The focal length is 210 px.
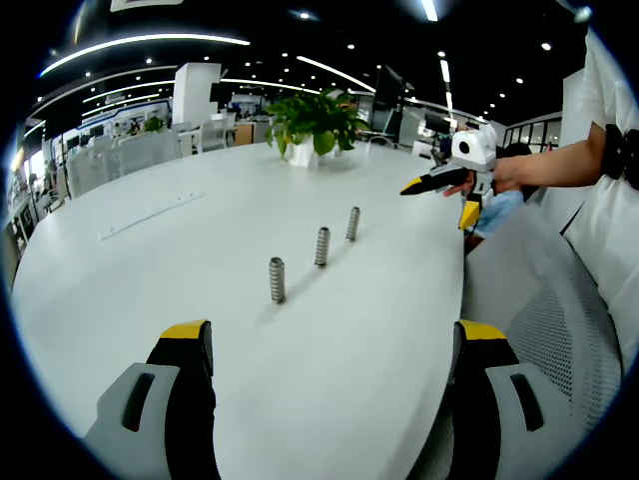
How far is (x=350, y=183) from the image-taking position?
0.640 m

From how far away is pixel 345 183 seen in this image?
63.5 cm

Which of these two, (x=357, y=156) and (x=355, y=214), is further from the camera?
(x=357, y=156)

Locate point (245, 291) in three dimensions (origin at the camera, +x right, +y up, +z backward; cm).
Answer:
(-9.9, -6.8, -23.3)

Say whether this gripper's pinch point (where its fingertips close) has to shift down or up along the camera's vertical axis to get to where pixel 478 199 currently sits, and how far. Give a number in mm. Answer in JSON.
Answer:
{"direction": "up", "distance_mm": 114}

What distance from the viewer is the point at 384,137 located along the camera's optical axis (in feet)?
5.705

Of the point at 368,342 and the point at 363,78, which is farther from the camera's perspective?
the point at 363,78

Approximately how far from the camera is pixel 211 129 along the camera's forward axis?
2.432 meters

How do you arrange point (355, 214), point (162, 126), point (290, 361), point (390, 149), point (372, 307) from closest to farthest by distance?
1. point (290, 361)
2. point (372, 307)
3. point (355, 214)
4. point (390, 149)
5. point (162, 126)

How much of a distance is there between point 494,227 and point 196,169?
133.0 cm

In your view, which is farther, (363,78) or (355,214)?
(363,78)

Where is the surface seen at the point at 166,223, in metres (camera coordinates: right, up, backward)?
(-0.322, 0.023, -0.332)

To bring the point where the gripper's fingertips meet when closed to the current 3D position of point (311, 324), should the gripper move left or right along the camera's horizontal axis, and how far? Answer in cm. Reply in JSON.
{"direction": "left", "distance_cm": 2.1}

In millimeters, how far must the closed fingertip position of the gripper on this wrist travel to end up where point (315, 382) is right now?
82

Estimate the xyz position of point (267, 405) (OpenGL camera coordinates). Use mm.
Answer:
(-50, -141, -127)

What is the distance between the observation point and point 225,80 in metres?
4.399

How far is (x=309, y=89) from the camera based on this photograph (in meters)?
5.349

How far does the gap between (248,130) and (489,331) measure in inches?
189.77

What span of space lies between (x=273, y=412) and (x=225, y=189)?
508 mm

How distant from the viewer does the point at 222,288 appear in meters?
0.231

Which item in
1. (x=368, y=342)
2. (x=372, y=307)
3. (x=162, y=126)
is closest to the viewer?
(x=368, y=342)

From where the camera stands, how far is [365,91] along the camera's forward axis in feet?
16.954

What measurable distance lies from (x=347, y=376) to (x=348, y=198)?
0.426 meters

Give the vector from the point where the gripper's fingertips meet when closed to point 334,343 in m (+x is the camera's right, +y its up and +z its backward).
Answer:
(0.004, -0.050, -0.076)

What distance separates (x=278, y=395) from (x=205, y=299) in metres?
0.140

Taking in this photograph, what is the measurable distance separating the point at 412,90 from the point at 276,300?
265.95 inches

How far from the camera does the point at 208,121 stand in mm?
2328
